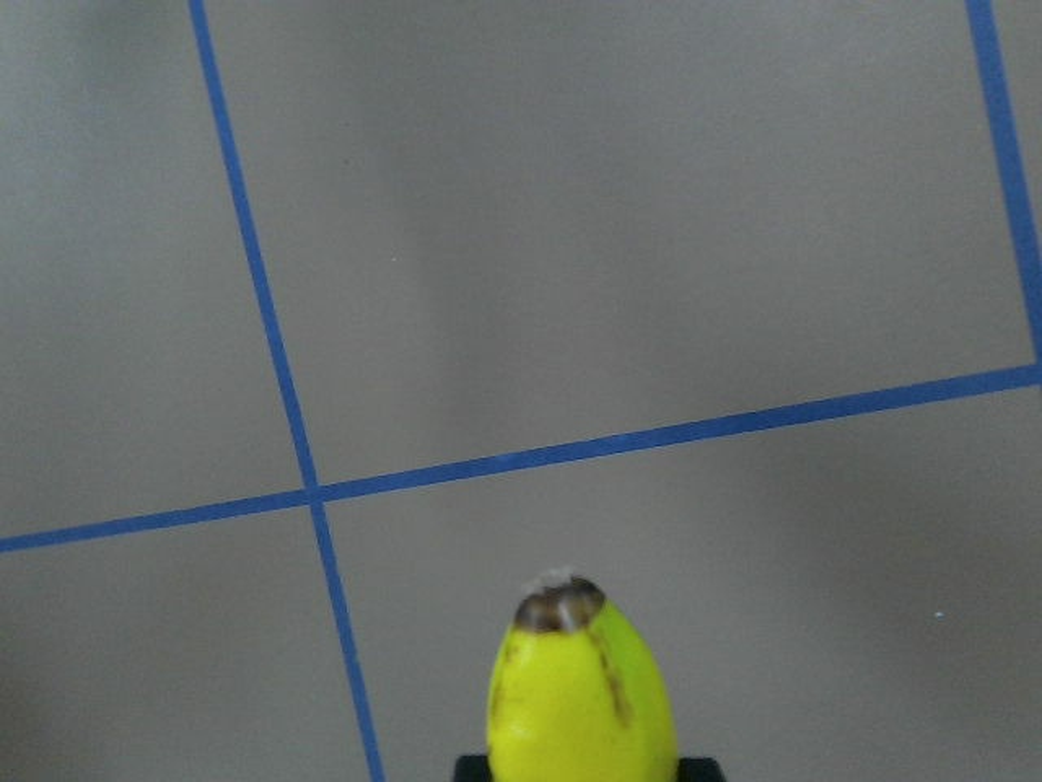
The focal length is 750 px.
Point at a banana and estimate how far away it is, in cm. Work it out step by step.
Position in the image: (580, 712)
Opposite edges: (492, 678), (661, 678)
Size in the image = 661 - 492 = 169 px
Actual size ≈ 3.2 cm
Distance from the camera = focal length · actual size / size in the image = 750 · 3.2 / 169 = 14.2 cm
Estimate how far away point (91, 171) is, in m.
0.479
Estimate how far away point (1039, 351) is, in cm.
34.2
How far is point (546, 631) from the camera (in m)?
0.136
